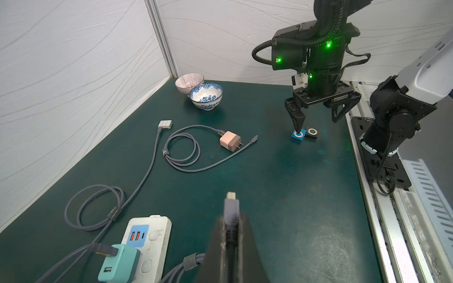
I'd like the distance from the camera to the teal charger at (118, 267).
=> 223 mm
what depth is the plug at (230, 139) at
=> 423 mm
